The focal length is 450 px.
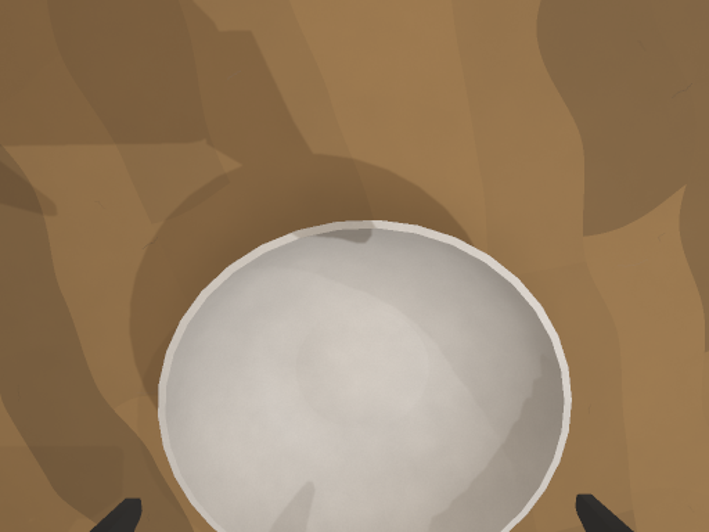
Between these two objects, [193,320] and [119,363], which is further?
[119,363]

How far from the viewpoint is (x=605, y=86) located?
0.655ft

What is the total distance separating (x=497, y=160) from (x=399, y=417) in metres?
0.138

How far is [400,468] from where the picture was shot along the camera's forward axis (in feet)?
0.777

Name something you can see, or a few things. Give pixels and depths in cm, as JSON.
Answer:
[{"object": "bowl", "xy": [364, 387], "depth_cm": 23.3}]

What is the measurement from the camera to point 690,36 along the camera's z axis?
195mm

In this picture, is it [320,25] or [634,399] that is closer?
[320,25]

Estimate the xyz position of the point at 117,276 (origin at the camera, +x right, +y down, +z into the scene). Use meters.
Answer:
(-0.115, 0.005, 0.220)

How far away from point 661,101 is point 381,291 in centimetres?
15.0

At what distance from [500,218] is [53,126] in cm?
20.7

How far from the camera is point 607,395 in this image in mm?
239

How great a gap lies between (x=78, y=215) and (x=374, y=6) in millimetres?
163

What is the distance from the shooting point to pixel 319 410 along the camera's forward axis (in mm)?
236

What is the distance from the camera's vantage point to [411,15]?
0.192m

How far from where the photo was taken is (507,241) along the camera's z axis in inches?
8.56

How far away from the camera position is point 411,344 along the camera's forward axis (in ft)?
0.743

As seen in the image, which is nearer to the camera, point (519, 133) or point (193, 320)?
point (193, 320)

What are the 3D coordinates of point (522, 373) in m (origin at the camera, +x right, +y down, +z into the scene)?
(0.076, 0.049, 0.206)
